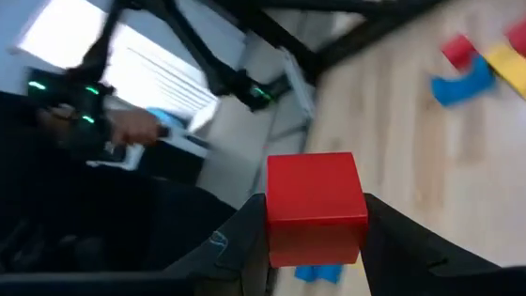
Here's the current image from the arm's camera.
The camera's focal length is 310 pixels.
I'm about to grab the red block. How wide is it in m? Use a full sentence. From the image, the width of the red block is estimated at 0.030 m.
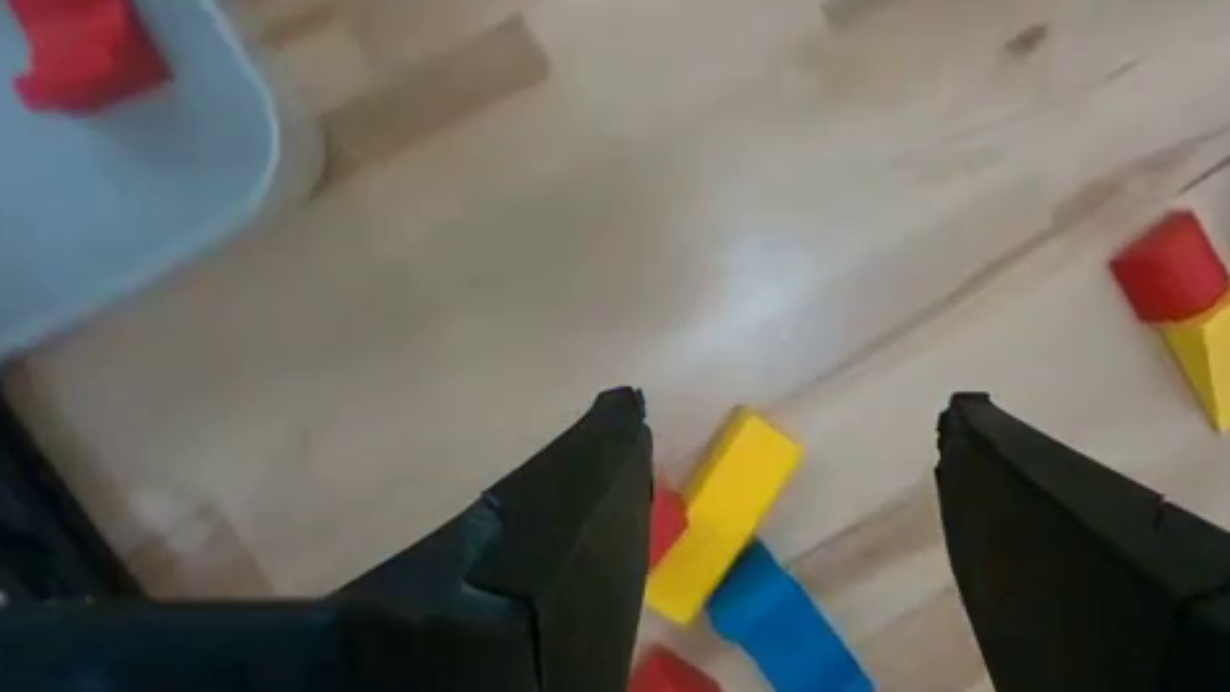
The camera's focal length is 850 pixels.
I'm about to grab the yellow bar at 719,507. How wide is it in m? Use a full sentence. From the image, the width of the yellow bar at 719,507 is estimated at 0.028 m.
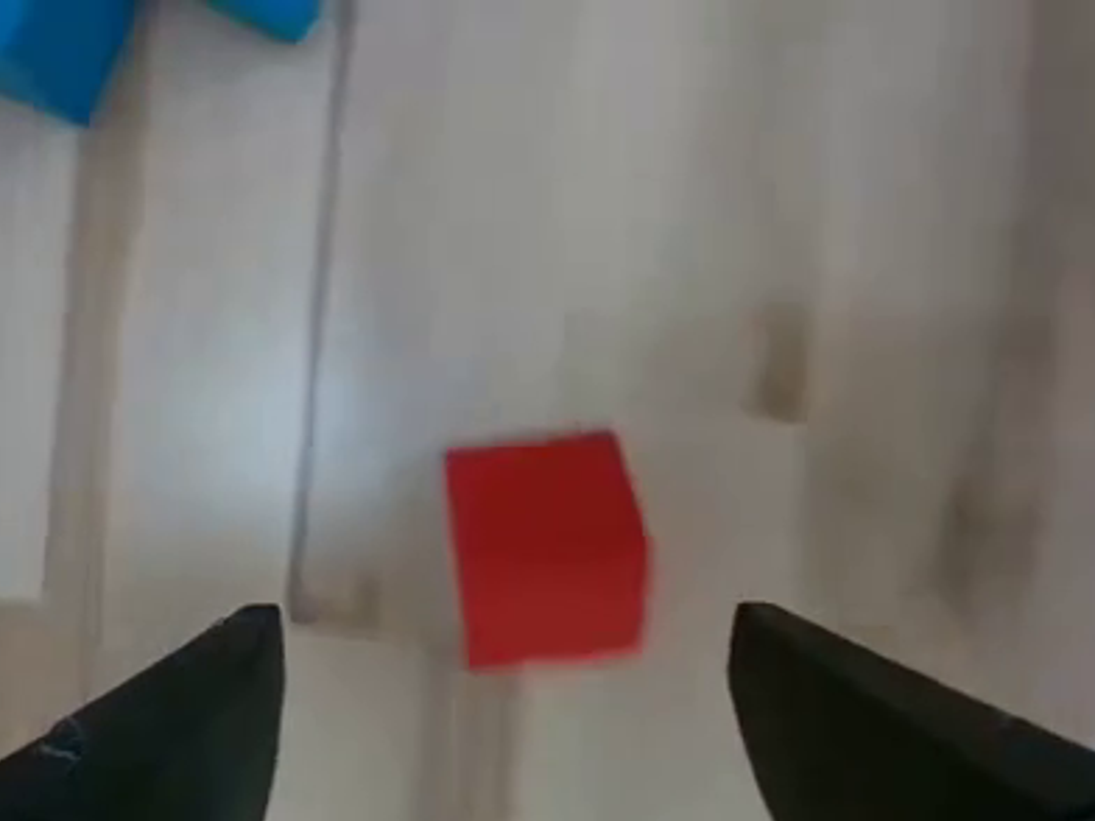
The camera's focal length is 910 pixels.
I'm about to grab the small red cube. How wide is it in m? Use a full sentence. From the image, the width of the small red cube is estimated at 0.033 m.
